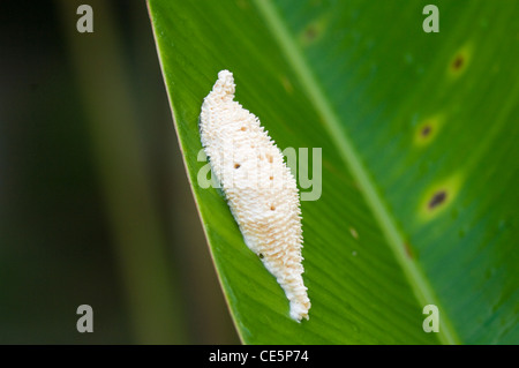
<question>Longest side of the textured white egg case — how long? Measure in mm. Just the number.</question>
<answer>39</answer>
<question>How far is the textured white egg case from me, looking through this camera? Measure in mm. Just the number.</question>
<answer>129</answer>
<question>the textured white egg case, width
Measure in mm. Just the number.</question>
<answer>10</answer>
